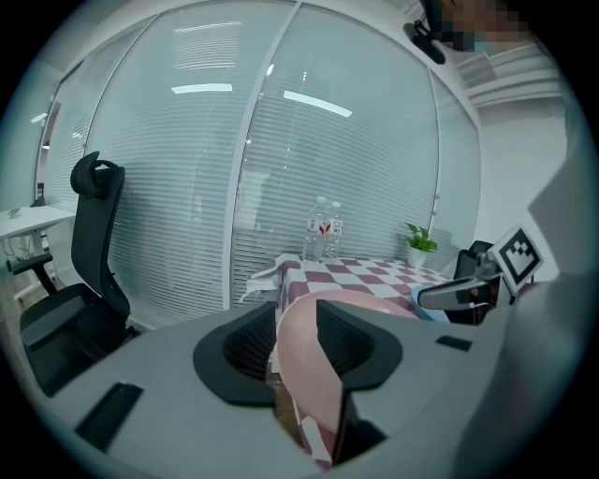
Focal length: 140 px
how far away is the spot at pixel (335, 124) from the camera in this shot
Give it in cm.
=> Roughly 47.6 cm
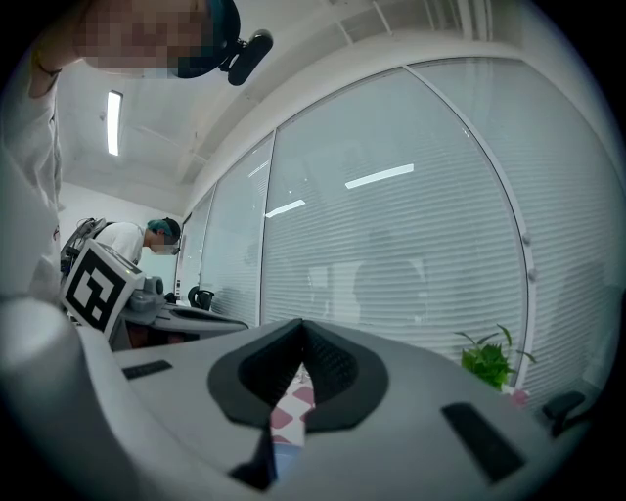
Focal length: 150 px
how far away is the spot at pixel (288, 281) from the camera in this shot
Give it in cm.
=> Roughly 67.1 cm
